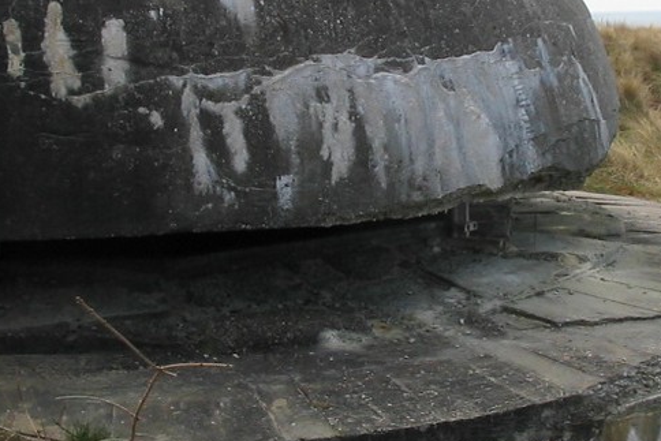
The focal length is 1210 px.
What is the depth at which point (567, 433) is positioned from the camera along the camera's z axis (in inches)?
130

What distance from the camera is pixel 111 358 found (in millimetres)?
3498

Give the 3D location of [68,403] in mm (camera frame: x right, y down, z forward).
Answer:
(-661, 462, 3192)

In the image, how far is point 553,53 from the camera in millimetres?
4072

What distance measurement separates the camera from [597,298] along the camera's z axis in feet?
13.7

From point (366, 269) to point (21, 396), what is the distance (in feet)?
4.39

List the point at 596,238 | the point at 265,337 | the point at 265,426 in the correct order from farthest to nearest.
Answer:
the point at 596,238 → the point at 265,337 → the point at 265,426

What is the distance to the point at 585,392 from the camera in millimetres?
3329

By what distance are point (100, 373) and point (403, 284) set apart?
3.82 ft

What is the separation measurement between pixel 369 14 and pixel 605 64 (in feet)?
4.28

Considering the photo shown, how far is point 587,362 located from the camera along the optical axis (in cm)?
355

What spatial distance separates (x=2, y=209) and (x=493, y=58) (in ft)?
5.12

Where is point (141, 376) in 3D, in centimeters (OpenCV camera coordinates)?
(-51, 42, 338)

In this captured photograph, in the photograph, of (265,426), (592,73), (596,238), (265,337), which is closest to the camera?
(265,426)

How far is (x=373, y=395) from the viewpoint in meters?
3.29

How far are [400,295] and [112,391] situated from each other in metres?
1.14

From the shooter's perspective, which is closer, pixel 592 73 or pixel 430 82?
pixel 430 82

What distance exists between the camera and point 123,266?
385 cm

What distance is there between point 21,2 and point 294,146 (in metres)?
0.82

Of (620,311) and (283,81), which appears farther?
(620,311)

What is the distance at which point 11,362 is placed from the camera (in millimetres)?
3440

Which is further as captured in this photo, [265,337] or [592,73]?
[592,73]

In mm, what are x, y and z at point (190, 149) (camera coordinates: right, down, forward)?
(-377, -194, 3317)
